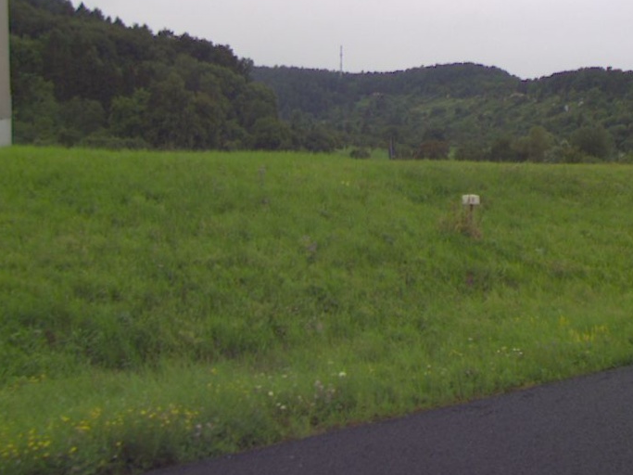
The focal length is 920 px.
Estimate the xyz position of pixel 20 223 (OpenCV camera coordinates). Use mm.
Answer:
(-3543, -170, 10926)

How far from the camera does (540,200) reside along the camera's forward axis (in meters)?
19.3

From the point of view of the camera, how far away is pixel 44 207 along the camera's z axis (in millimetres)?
11941

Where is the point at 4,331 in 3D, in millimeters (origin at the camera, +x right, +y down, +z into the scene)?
(-2813, 808, 8256)

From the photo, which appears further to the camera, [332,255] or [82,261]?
[332,255]

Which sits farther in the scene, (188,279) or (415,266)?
(415,266)

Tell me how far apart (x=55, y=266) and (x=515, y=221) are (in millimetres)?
9693

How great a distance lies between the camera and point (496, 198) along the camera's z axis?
18.7m

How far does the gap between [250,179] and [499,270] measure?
4.78 metres

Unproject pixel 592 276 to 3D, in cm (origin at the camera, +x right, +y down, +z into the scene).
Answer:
(424, 56, 1436)

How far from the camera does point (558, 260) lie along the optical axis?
1416 centimetres

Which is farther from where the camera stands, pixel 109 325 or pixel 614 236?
pixel 614 236

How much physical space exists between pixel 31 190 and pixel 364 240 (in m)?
4.79

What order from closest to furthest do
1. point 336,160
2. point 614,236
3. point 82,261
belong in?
1. point 82,261
2. point 614,236
3. point 336,160

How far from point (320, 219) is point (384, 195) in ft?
11.3

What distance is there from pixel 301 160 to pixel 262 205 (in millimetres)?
5313

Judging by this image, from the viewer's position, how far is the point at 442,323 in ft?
34.8

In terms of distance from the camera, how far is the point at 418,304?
11.1m

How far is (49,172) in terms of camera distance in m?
13.8

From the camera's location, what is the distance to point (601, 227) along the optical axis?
18.0 m

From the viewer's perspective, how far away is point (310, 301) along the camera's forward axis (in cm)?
1047

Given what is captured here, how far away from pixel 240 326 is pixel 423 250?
14.5ft

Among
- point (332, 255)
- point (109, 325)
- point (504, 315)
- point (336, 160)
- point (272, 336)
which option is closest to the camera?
point (109, 325)
